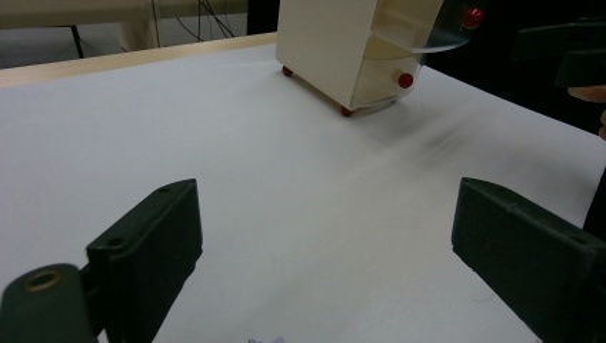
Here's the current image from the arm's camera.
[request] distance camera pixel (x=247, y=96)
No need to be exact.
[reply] 40 centimeters
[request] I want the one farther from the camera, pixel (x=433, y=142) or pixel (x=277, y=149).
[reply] pixel (x=433, y=142)
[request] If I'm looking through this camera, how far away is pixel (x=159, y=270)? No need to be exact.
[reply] 7 centimeters
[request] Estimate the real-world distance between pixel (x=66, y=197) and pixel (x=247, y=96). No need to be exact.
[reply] 23 centimeters
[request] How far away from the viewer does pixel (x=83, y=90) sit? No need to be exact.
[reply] 35 centimeters
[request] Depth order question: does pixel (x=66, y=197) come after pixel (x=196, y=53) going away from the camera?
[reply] nope
